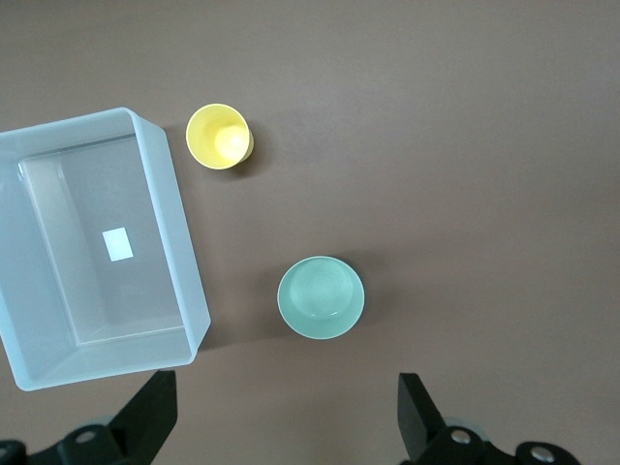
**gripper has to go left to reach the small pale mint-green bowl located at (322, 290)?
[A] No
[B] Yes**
A

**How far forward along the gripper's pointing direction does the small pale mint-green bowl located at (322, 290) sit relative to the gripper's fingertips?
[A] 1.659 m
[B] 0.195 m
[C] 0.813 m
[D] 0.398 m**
D

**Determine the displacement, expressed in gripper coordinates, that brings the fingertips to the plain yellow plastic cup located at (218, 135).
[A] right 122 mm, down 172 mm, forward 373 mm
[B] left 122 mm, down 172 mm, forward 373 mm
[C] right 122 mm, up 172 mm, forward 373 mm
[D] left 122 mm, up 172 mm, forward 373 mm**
D

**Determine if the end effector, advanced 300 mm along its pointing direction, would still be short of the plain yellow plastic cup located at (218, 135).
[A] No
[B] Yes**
B

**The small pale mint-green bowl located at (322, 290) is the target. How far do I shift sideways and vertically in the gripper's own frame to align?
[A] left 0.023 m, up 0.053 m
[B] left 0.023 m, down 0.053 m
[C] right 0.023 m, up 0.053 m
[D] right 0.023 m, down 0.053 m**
D

